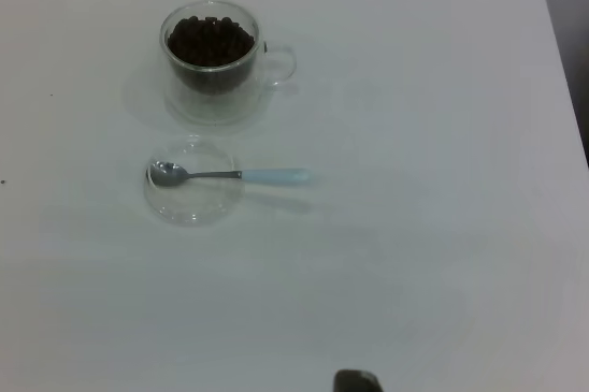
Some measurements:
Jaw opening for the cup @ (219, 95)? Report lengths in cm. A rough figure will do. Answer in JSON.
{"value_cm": 11}

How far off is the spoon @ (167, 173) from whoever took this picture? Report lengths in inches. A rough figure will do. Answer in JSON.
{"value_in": 22}

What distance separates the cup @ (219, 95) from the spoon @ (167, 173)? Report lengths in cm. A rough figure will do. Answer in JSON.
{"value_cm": 9}

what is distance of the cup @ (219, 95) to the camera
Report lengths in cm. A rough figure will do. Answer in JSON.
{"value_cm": 59}

